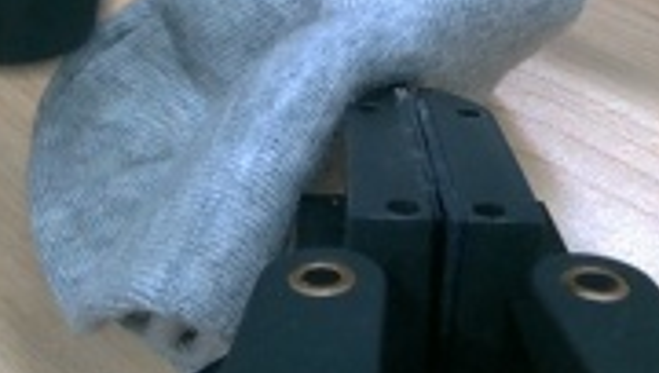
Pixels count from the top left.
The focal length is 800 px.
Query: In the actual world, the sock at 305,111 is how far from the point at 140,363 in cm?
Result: It comes to 5 centimeters.
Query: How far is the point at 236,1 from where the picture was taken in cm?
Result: Roughly 10 centimeters from the viewpoint.
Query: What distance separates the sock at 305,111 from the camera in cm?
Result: About 8 centimeters.
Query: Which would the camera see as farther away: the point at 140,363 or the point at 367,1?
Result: The point at 140,363 is the more distant one.
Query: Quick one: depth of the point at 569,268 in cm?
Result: 7 centimeters.
